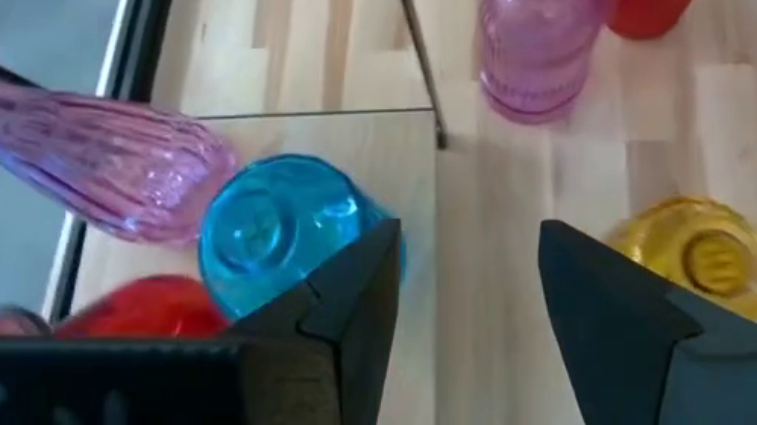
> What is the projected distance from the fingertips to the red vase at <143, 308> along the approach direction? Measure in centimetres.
approximately 7 cm
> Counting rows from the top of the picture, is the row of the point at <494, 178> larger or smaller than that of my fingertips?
smaller
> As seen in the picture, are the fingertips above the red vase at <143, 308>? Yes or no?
yes
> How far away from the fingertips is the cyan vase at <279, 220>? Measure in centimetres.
approximately 7 cm
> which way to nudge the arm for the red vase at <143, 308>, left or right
left
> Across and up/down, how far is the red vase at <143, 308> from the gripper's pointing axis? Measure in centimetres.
13 cm left, 7 cm down
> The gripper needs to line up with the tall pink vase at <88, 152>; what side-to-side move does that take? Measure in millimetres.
145 mm left
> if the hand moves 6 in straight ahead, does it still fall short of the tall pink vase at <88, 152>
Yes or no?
no
